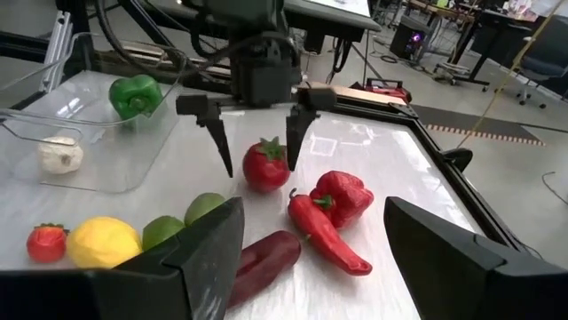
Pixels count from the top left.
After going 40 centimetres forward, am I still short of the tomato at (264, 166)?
no
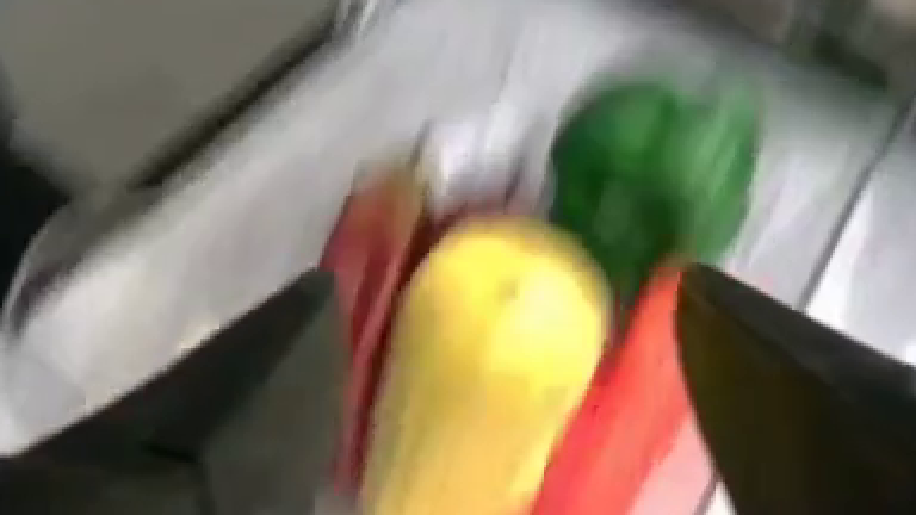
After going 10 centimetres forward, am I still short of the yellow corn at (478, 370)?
no
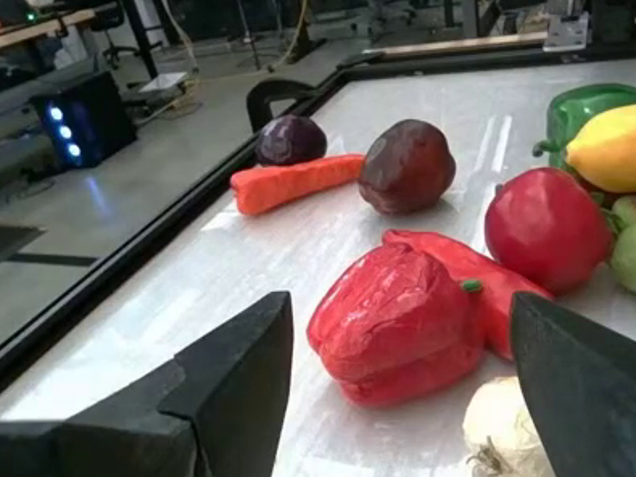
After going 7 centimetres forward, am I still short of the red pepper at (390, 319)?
yes
